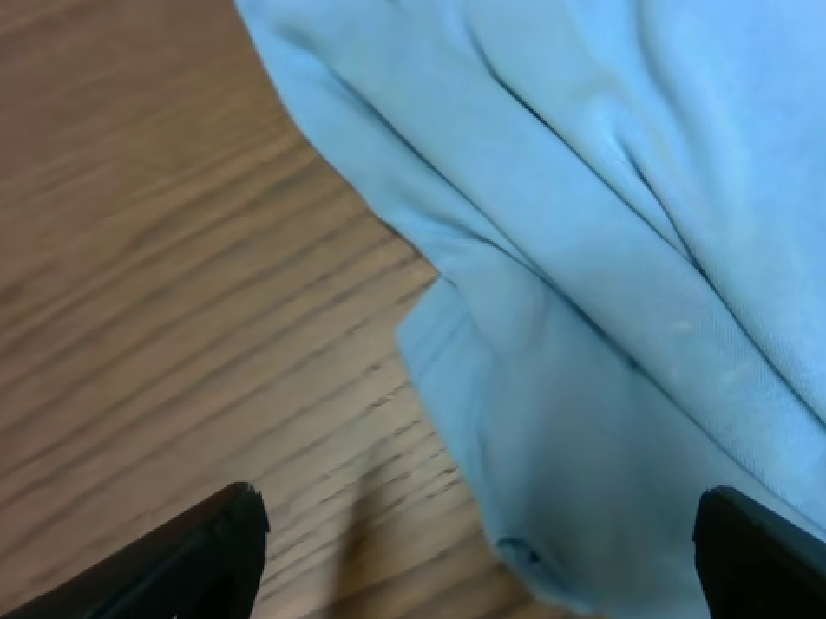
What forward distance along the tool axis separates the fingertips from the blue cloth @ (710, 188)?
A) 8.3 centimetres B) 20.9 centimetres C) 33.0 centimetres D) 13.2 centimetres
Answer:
A
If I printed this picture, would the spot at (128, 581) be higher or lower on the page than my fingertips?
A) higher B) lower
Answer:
B
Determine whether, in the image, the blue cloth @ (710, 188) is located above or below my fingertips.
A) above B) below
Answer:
A
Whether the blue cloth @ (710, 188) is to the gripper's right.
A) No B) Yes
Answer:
B
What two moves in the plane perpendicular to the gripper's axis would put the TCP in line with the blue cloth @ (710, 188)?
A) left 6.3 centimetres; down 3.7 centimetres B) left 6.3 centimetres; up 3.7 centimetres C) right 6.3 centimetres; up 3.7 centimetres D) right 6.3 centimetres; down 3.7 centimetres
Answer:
C
